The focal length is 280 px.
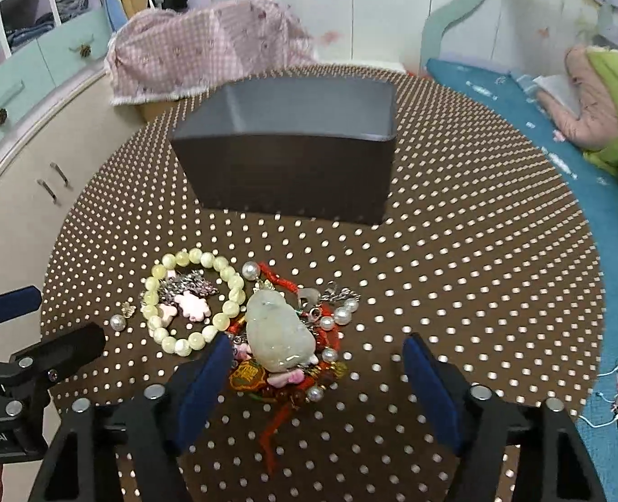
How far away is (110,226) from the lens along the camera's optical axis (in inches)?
8.42

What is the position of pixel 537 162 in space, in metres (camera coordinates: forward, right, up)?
(0.216, 0.245, 0.100)

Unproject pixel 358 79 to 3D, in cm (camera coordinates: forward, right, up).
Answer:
(18.3, 3.6, 13.2)

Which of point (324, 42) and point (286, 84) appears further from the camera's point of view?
point (324, 42)

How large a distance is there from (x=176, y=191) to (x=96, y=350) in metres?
0.166

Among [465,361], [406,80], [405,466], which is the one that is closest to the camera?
[405,466]

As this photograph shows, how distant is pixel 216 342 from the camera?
9.7cm

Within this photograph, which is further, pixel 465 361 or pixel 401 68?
pixel 401 68

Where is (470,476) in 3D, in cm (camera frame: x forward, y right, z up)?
(3.7, 3.4, -4.7)

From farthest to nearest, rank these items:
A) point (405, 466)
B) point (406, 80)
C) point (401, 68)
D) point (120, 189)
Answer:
point (401, 68), point (406, 80), point (120, 189), point (405, 466)

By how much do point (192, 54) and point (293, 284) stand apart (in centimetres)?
92.8

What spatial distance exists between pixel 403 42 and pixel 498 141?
4.409ft

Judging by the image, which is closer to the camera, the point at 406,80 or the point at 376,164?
the point at 376,164

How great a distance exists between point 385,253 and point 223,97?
0.165 metres

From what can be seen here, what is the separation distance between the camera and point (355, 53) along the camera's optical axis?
1219 millimetres

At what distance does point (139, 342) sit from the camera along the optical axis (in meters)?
0.148

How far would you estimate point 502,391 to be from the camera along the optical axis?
0.361 ft

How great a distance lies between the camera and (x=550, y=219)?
0.171 metres

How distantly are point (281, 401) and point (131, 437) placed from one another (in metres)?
0.084

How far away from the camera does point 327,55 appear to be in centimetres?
124.4

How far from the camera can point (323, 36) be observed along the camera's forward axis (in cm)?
115.2

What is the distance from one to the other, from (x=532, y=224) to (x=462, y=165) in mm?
81

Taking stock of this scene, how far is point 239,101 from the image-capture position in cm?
17.3
